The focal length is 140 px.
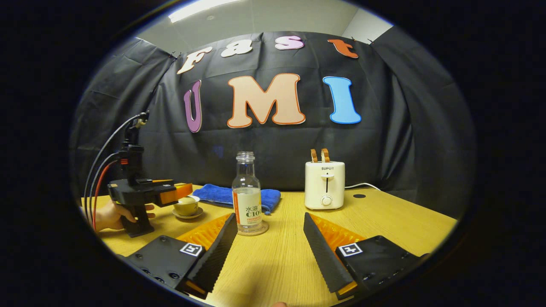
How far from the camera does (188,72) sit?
66.6cm

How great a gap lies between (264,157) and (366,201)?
0.51 meters

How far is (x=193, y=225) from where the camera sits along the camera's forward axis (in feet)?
0.90

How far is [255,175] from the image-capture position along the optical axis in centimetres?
67.7

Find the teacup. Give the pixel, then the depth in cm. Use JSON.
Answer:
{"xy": [186, 206], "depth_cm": 29.2}

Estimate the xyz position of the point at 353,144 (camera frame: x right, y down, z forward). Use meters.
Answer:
(0.387, -0.067, 0.575)

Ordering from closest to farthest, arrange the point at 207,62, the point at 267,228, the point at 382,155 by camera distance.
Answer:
1. the point at 267,228
2. the point at 382,155
3. the point at 207,62

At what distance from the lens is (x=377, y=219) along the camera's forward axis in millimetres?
256

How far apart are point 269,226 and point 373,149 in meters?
0.62

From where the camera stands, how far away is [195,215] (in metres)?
0.31

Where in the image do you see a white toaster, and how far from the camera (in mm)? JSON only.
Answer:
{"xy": [324, 185], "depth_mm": 391}

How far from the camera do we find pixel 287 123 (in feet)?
2.03

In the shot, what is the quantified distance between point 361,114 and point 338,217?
1.823 ft

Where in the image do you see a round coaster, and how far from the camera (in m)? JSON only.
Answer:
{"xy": [261, 230], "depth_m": 0.290}

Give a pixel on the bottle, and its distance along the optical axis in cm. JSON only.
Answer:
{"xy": [247, 196], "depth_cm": 27.4}

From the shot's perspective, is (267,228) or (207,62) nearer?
(267,228)

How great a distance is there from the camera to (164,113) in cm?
63.9

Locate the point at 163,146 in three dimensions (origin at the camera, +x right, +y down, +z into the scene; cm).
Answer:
(-67.9, -7.7, 64.0)

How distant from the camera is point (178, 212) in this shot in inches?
11.54

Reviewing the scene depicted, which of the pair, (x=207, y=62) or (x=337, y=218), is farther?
(x=207, y=62)

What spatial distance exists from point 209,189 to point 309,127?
560 millimetres

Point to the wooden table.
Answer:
[401, 226]
